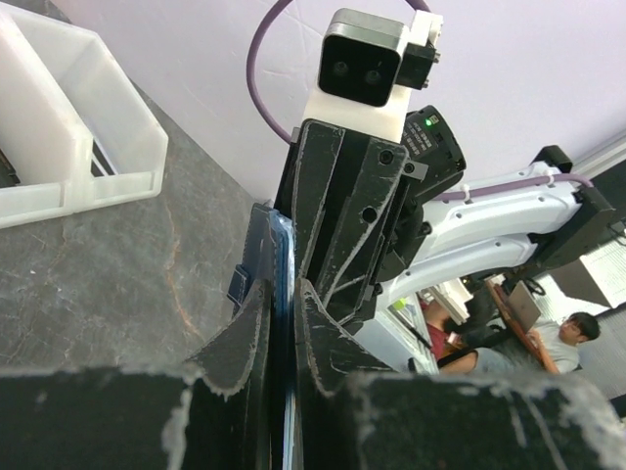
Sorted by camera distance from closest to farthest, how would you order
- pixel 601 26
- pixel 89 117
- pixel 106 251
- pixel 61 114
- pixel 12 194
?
1. pixel 12 194
2. pixel 61 114
3. pixel 106 251
4. pixel 89 117
5. pixel 601 26

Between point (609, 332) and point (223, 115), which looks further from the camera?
point (609, 332)

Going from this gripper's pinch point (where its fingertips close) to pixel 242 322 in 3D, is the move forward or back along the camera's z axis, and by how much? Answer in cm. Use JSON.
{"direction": "back", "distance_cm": 4.6}

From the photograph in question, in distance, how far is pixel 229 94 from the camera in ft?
2.201

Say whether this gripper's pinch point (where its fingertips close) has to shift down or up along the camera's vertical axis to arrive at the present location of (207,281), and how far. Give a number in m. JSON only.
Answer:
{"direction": "down", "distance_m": 0.036}

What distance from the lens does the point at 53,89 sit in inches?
13.05

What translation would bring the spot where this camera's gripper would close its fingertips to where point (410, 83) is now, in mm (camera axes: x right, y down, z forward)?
(64, -103, 91)

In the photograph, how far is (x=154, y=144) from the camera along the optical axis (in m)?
0.442

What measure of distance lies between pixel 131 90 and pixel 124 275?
19.6 centimetres

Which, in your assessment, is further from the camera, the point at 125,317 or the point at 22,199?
the point at 125,317

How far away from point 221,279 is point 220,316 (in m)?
0.057

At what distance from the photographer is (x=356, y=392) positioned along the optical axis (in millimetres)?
34

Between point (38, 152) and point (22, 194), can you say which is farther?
point (38, 152)

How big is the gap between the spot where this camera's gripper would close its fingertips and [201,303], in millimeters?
341

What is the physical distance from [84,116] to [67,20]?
0.225 m

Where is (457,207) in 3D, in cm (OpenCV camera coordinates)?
(13.3, -2.6, 40.0)

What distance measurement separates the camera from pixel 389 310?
965mm

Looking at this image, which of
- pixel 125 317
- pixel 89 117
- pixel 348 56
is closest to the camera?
pixel 348 56

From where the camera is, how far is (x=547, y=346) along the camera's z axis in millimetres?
3295

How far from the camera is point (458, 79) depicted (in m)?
0.664

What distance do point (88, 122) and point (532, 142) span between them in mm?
674

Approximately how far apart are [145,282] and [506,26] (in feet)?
1.974

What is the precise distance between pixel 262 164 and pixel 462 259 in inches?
15.81

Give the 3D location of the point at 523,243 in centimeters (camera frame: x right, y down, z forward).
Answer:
(22.5, 0.9, 46.5)

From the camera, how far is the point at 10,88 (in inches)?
12.98

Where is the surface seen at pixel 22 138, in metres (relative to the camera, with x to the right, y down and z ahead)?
(-0.243, -0.080, 0.337)

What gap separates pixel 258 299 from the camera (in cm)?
12.0
